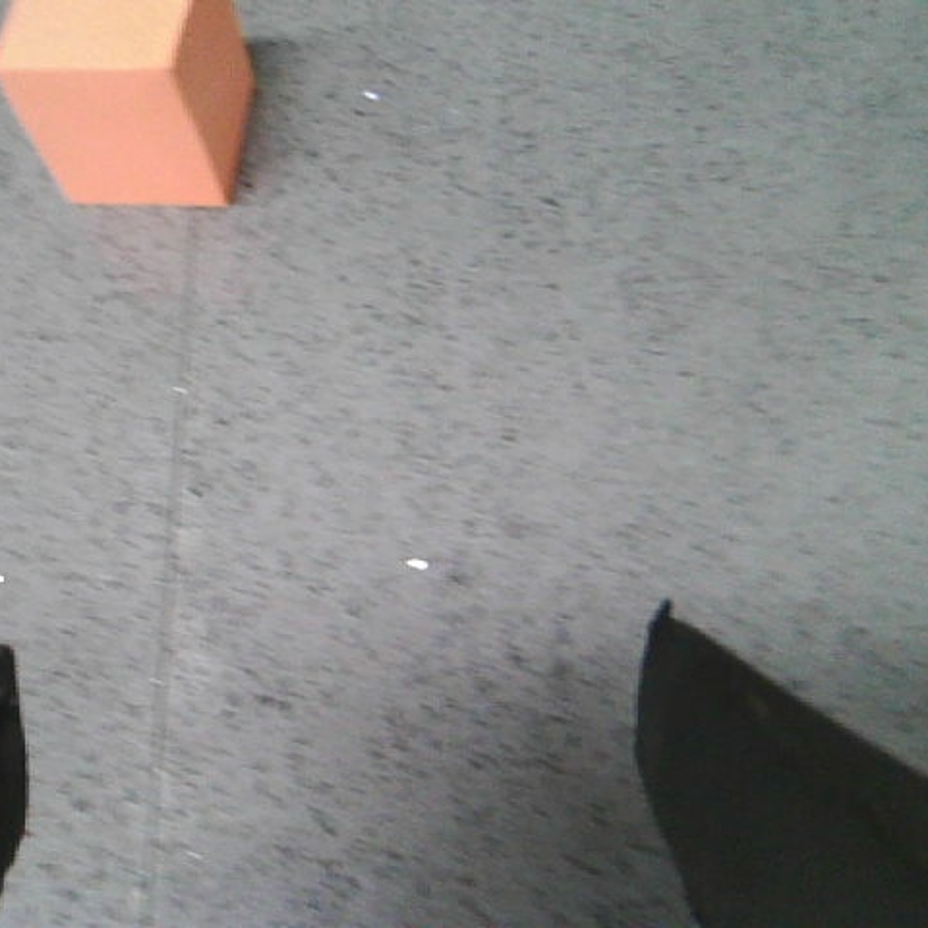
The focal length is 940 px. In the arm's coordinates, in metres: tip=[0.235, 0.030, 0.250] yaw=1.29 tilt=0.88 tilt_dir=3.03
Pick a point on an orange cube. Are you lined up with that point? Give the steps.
Orange cube: at (128, 91)
Going straight down, the gripper lands at: (448, 832)
Offset right in the image ≈ -0.070 m
Offset up in the image ≈ 0.208 m
Image right, in the arm's axes = (cos(yaw), sin(yaw)) = (cos(1.29), sin(1.29)) = (0.277, 0.961)
Image up, in the arm's axes = (-sin(yaw), cos(yaw)) = (-0.961, 0.277)
Move = offset right · image right + offset up · image up = -0.070 · (0.277, 0.961) + 0.208 · (-0.961, 0.277) = (-0.219, -0.010) m
New position = tip + move = (0.235, 0.030) + (-0.219, -0.010) = (0.016, 0.020) m
Distance to move = √((-0.219)² + (-0.010)²) = 0.219 m
Lined up (within 0.02 m)? 0.219 ≥ 0.02, so no
